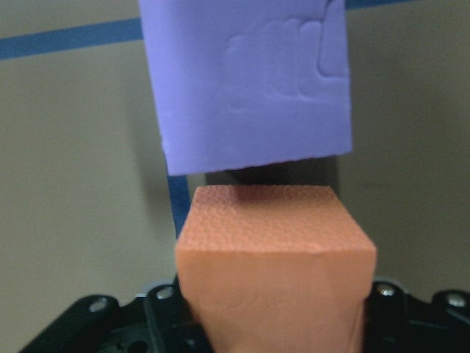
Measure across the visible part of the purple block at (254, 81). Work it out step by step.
Actual size ≈ 6.0 cm
Edge pixels: (152, 88), (348, 75)
Size in the image = √((348 - 152)² + (88 - 75)²) = 196 px
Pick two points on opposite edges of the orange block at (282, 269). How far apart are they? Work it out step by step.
Actual size ≈ 5.6 cm
Edge pixels: (178, 269), (373, 269)
Size in the image = 373 - 178 = 195 px
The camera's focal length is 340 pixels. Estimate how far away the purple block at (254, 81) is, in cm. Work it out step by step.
Depth = focal length × actual size / size in the image = 340 × 6.0 / 196 = 10.4 cm
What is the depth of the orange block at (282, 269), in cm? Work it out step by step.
Depth = focal length × actual size / size in the image = 340 × 5.6 / 195 = 9.8 cm
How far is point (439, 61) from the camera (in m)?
0.156
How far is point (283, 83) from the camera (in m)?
0.103
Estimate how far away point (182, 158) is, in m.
0.110
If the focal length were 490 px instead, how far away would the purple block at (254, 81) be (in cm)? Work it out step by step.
Depth = focal length × actual size / size in the image = 490 × 6.0 / 196 = 15.0 cm
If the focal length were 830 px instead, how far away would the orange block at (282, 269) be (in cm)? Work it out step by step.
Depth = focal length × actual size / size in the image = 830 × 5.6 / 195 = 23.8 cm
